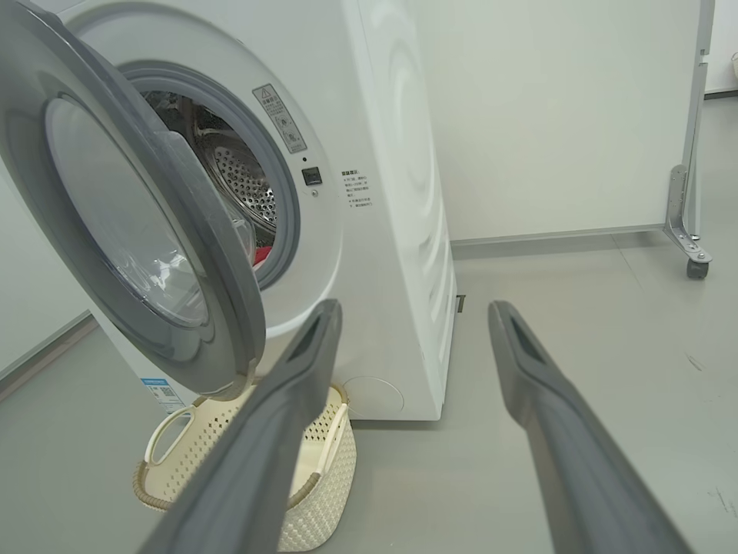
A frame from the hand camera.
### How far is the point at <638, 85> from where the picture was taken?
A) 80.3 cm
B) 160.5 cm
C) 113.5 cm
A

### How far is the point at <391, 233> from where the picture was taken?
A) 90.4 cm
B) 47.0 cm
B

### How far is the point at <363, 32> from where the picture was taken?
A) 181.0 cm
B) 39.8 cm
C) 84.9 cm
B

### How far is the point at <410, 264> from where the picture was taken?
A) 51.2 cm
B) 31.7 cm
A

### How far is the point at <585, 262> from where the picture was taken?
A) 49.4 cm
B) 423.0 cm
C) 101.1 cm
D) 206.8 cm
C

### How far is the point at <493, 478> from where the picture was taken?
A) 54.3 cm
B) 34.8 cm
A

